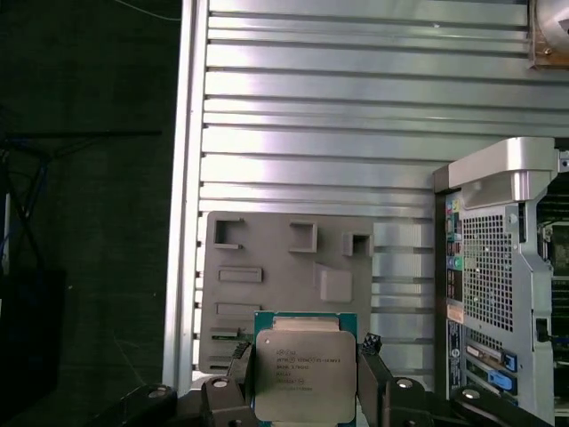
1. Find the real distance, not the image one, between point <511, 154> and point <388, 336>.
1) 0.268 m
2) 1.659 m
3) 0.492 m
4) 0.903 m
1)
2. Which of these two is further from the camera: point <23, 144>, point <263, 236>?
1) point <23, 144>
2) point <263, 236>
1)
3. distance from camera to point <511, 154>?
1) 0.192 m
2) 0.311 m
2)
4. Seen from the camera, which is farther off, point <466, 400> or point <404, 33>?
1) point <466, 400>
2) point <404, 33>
2)
